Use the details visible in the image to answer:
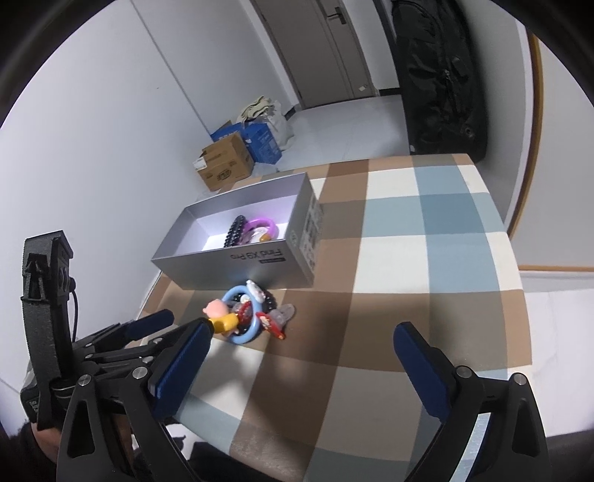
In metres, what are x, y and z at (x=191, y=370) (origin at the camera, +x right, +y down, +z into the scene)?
(-0.046, 0.047, 0.078)

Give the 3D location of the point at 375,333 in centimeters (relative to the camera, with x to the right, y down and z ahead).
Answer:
(5.3, 5.5, 15.7)

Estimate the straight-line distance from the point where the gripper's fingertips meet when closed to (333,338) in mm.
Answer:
49

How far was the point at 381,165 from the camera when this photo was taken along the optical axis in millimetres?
290

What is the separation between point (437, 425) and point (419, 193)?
22.8 cm

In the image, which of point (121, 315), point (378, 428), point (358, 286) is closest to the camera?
point (378, 428)

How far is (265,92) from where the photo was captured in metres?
1.700

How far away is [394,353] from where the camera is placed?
14.1 centimetres

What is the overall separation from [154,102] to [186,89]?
0.267 meters

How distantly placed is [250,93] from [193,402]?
2044mm

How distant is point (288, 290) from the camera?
0.695 feet

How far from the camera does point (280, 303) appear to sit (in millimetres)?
206

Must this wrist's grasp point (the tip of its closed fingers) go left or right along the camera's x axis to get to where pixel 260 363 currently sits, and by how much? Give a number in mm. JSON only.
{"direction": "left", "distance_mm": 36}

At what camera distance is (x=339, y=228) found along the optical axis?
9.48 inches

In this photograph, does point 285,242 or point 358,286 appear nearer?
point 285,242

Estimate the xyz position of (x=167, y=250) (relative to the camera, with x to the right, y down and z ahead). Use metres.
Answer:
(-0.169, -0.009, 0.249)

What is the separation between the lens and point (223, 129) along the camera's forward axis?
117.0cm

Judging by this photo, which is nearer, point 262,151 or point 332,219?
point 332,219

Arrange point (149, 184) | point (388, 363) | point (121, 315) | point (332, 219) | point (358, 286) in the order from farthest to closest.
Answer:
point (149, 184) > point (121, 315) > point (332, 219) > point (358, 286) > point (388, 363)

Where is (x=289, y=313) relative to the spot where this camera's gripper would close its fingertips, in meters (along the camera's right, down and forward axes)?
(-0.013, 0.010, 0.058)

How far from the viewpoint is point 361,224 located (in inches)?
9.14

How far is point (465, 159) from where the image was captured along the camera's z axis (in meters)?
0.235

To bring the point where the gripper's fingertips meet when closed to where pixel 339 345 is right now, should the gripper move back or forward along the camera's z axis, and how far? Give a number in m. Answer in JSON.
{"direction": "forward", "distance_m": 0.032}

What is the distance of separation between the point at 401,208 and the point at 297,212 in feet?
0.388

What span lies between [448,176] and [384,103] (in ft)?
6.656

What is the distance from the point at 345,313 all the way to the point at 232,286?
4.74 inches
